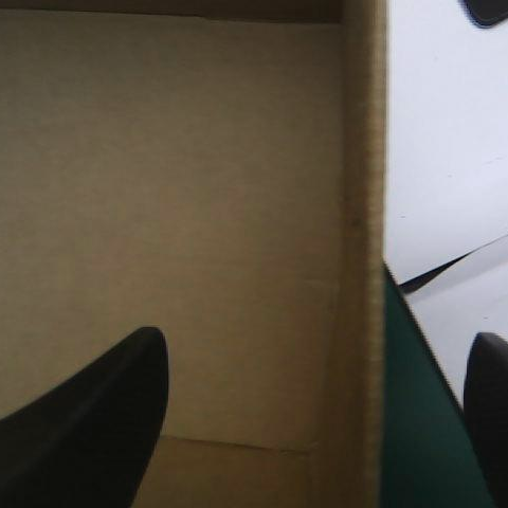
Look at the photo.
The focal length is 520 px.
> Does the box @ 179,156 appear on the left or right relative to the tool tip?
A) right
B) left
B
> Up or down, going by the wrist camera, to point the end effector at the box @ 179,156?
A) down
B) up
B
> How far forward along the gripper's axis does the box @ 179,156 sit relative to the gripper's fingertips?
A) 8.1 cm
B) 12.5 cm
B
